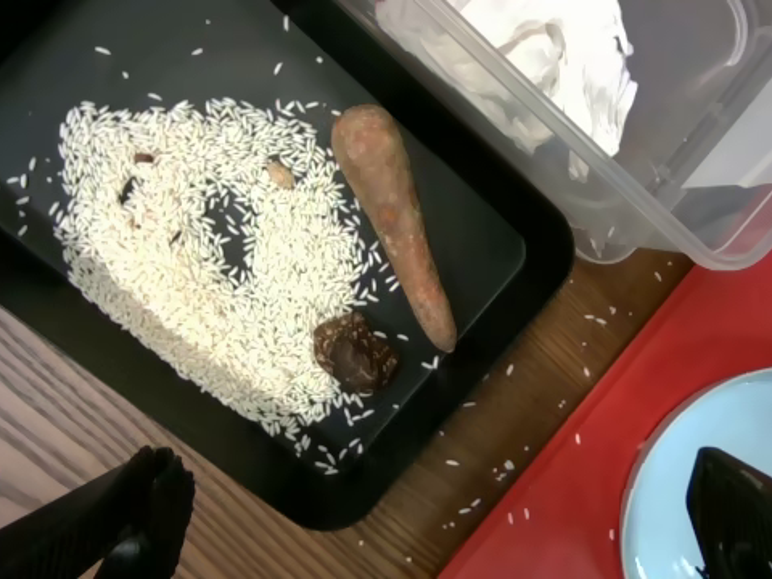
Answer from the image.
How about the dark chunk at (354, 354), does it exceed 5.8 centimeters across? nope
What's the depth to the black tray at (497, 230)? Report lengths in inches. 10.9
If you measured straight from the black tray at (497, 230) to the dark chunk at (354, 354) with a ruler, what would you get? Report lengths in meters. 0.099
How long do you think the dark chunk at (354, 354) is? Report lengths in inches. 1.7
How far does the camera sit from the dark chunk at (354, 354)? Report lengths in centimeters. 24.5
